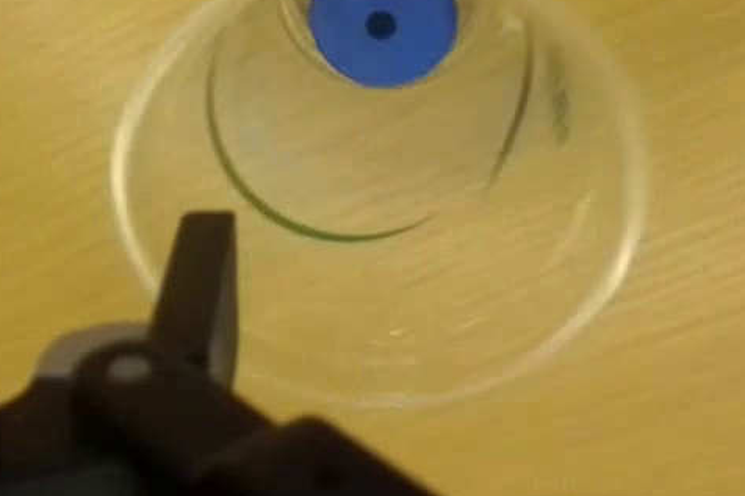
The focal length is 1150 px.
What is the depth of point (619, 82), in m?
0.31
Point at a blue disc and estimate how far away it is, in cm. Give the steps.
Location: (379, 13)
Opposite edges: (312, 30), (457, 30)
Apparent span = 457 - 312 = 145 px
Actual span ≈ 3.7 cm
Depth = focal length * actual span / apparent span = 1150 * 3.7 / 145 = 29.3 cm
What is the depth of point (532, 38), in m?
0.30
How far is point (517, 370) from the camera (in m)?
0.36
